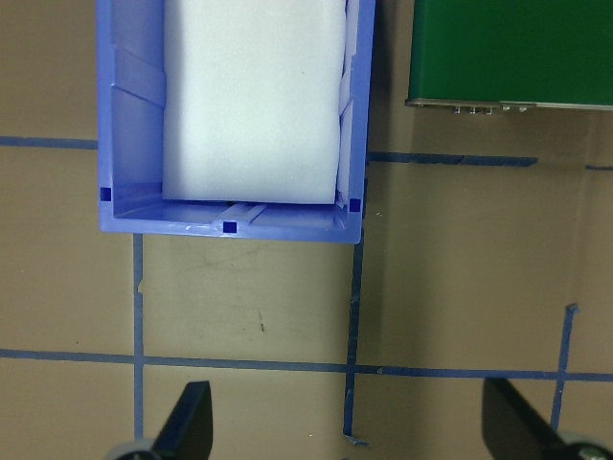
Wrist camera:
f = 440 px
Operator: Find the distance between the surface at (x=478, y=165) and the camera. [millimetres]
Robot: 463 millimetres
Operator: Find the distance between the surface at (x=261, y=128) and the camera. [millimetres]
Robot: 427 millimetres
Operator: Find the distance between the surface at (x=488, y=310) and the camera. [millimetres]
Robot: 485 millimetres
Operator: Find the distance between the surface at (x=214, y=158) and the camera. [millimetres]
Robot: 431 millimetres
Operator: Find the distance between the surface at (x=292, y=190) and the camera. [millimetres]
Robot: 436 millimetres
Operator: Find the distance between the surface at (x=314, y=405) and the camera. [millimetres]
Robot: 504 millimetres
